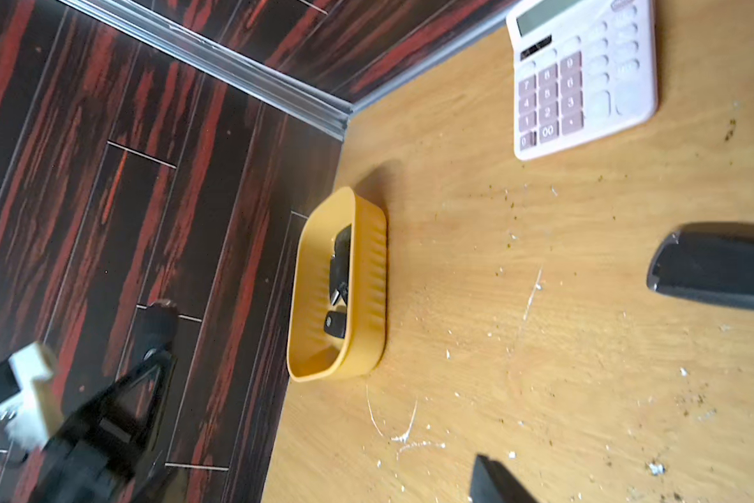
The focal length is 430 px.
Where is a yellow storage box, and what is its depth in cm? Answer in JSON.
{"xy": [319, 353], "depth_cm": 62.0}
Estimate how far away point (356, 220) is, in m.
0.553
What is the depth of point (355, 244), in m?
0.539
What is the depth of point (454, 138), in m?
0.521
